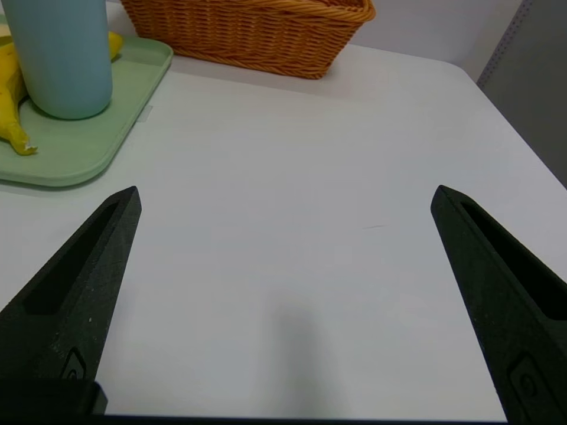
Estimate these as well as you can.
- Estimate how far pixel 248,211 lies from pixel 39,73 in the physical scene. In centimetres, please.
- Best guess: 18.8 cm.
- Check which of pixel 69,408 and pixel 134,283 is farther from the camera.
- Pixel 134,283, by depth.
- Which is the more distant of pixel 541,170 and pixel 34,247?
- Pixel 541,170 is further away.
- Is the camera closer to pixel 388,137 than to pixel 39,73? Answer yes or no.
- no
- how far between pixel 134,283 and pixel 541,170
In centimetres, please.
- Around 39.7 cm.
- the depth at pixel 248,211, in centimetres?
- 26.9 cm.
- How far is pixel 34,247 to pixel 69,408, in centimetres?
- Somewhere around 19.5 cm.
